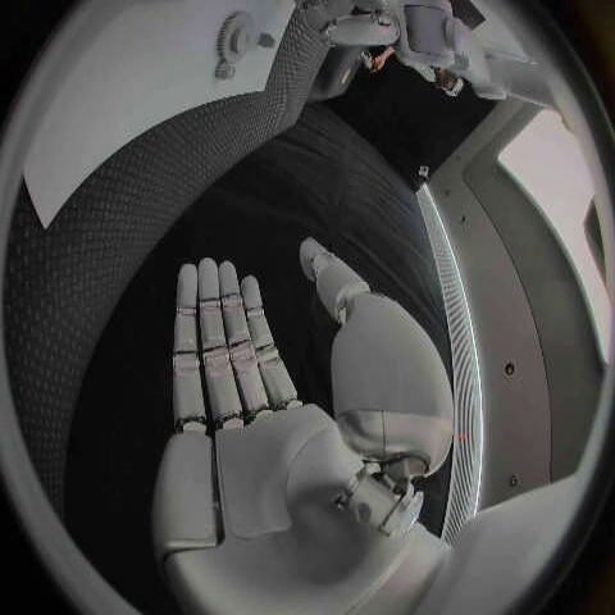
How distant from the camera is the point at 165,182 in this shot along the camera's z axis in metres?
0.163

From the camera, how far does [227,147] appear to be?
0.264 metres

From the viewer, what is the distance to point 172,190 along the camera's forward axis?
18.4cm

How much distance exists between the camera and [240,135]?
27.7cm

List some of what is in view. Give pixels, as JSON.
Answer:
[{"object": "gear", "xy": [235, 31]}]

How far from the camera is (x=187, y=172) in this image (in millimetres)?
196

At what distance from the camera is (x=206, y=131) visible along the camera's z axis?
184 millimetres
